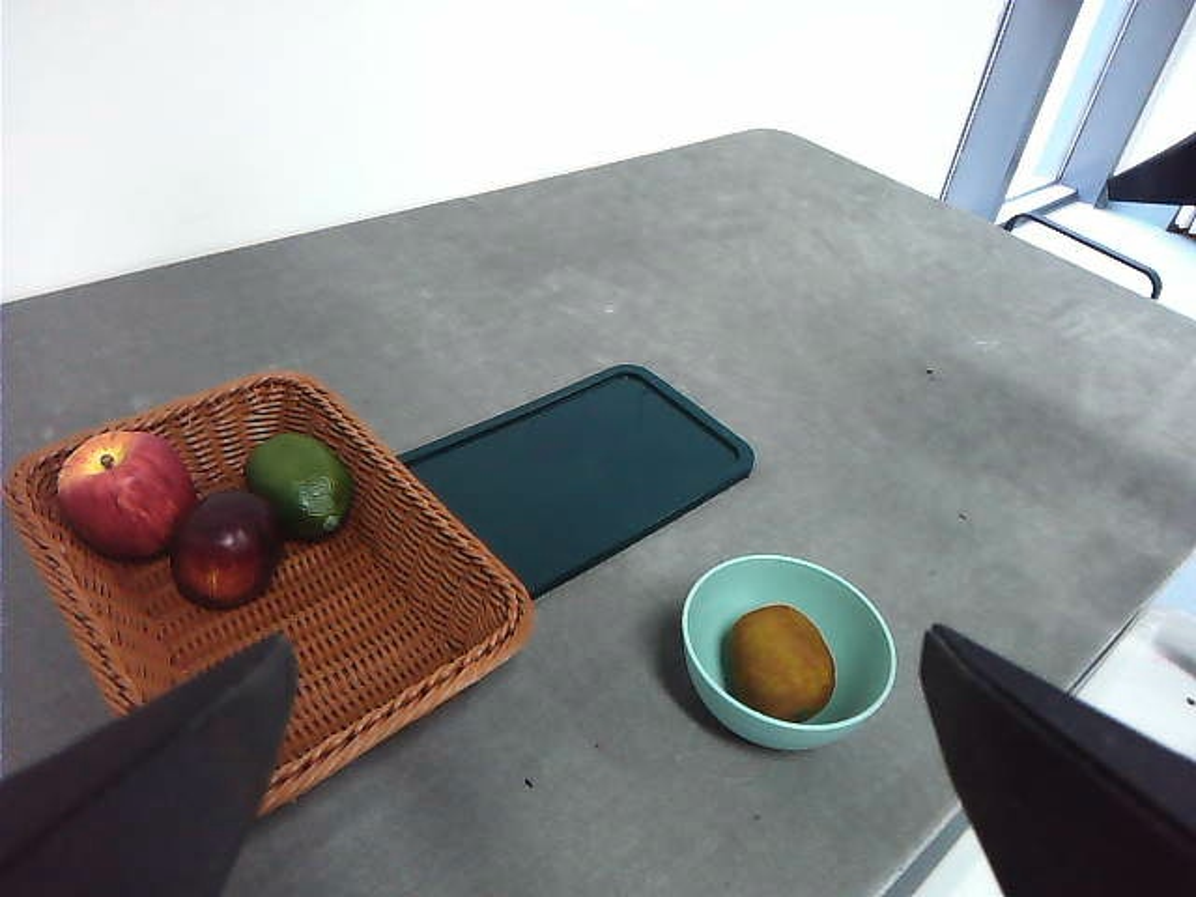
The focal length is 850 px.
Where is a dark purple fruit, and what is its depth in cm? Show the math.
Location: (225, 546)
Edge pixels: (226, 492), (226, 608)
Size in pixels = 608 − 492 = 116 px
True size ≈ 6.7 cm
Distance = focal length × true size ÷ size in pixels = 850 × 6.7 ÷ 116 = 49.1 cm
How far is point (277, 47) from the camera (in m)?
0.773
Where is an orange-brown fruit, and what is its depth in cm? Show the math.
Location: (782, 664)
Edge pixels: (780, 606), (780, 718)
Size in pixels = 718 − 606 = 112 px
True size ≈ 6.6 cm
Distance = focal length × true size ÷ size in pixels = 850 × 6.6 ÷ 112 = 50.1 cm
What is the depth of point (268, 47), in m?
0.768
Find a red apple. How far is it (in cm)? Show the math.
Location: (122, 492)
Edge pixels: (80, 447), (171, 538)
Size in pixels = √((171 − 80)² + (538 − 447)²) = 129 px
True size ≈ 7.4 cm
Distance = focal length × true size ÷ size in pixels = 850 × 7.4 ÷ 129 = 48.8 cm
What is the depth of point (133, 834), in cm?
8.8
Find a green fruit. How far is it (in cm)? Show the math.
Location: (299, 481)
Edge pixels: (271, 438), (335, 532)
Size in pixels = √((335 − 271)² + (532 − 438)²) = 114 px
True size ≈ 7.6 cm
Distance = focal length × true size ÷ size in pixels = 850 × 7.6 ÷ 114 = 56.7 cm
